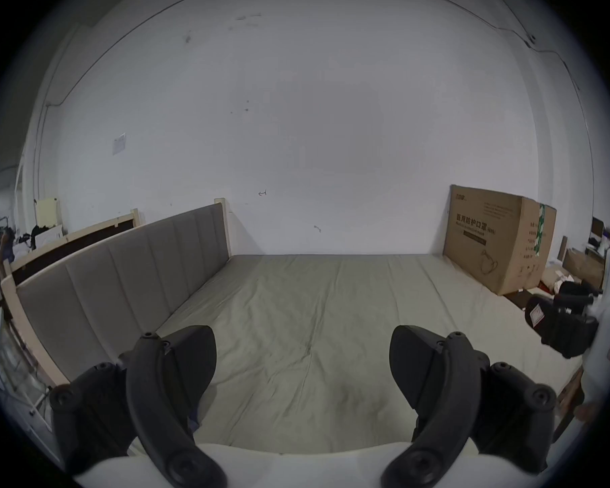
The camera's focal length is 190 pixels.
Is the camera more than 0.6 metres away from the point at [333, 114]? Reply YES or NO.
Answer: YES.
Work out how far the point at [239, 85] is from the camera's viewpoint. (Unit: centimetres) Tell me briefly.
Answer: The range from the camera to the point at [239, 85] is 88.6 centimetres.
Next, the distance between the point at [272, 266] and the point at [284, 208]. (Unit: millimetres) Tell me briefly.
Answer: Straight-line distance, the point at [272, 266] to the point at [284, 208]: 351 millimetres.
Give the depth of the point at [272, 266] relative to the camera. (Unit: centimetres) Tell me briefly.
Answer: From where the picture was taken, the point at [272, 266] is about 103.6 centimetres away.
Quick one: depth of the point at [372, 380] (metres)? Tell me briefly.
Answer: In this image, the depth of the point at [372, 380] is roughly 0.372 metres.
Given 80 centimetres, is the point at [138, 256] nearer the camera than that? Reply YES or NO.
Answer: YES.
